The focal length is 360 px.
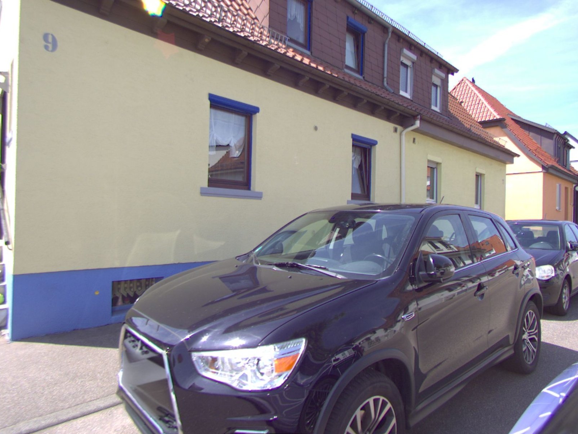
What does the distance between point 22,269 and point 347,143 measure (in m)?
5.95

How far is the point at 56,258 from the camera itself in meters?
3.90

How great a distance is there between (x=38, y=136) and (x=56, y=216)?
0.86m

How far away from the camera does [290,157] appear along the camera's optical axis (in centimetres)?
645

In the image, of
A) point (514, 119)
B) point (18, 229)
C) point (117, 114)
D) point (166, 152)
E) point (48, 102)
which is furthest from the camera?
point (514, 119)

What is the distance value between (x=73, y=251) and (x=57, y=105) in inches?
63.2

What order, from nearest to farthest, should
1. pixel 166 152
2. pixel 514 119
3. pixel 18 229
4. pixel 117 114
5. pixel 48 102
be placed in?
1. pixel 18 229
2. pixel 48 102
3. pixel 117 114
4. pixel 166 152
5. pixel 514 119

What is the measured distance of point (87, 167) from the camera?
4115 mm

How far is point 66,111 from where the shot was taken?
13.0 feet

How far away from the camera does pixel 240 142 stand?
6.02 metres

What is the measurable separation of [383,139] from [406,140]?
103cm

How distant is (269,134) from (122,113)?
8.05 feet

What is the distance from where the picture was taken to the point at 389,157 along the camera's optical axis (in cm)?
869

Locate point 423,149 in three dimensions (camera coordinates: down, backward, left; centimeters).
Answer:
(-172, -982, -357)

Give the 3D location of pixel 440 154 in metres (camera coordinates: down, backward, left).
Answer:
(-1.71, -10.50, -4.31)

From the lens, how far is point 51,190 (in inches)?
152

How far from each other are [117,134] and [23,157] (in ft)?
3.46

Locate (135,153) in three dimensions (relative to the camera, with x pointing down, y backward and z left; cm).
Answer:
(-79, -453, 199)

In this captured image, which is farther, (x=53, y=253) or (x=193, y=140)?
(x=193, y=140)

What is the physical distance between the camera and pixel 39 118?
3772mm

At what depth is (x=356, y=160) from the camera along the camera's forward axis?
837 cm

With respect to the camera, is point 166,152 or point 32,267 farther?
point 166,152
